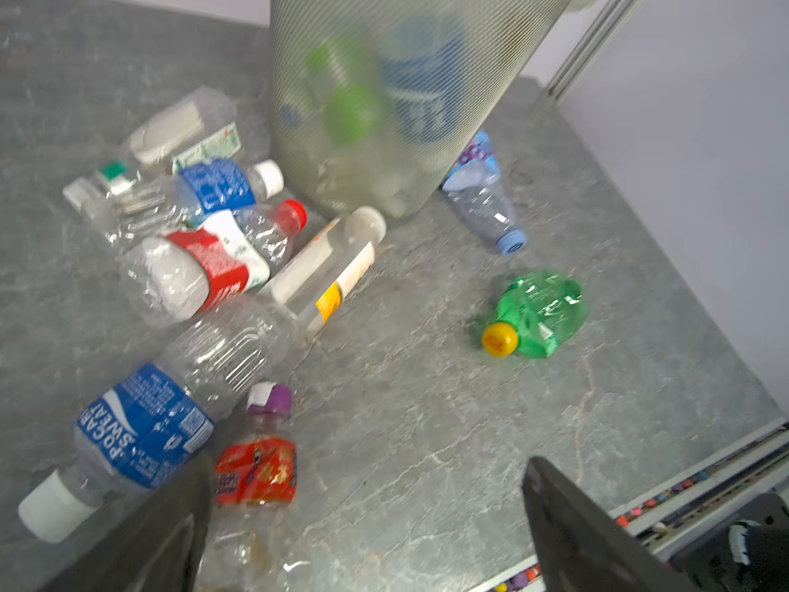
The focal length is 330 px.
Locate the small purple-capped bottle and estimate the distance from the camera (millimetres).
column 258, row 462, 211 mm

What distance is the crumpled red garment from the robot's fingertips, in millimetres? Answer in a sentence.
This photo doesn't show any crumpled red garment.

